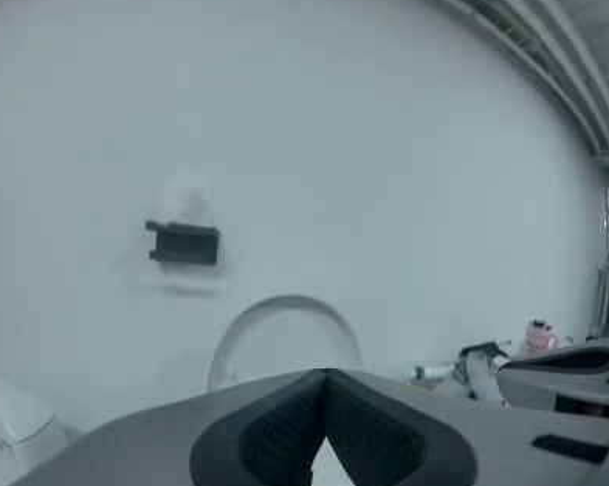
Q: closer one? the point at (409, 158) / the raised lid at (284, 336)
(A) the point at (409, 158) (B) the raised lid at (284, 336)
A: (B)
Q: closer one? the point at (507, 136) / the point at (236, 169)
(A) the point at (507, 136) (B) the point at (236, 169)
A: (B)
Q: closer one? the point at (143, 296) / the point at (347, 126)
(A) the point at (143, 296) (B) the point at (347, 126)
A: (A)
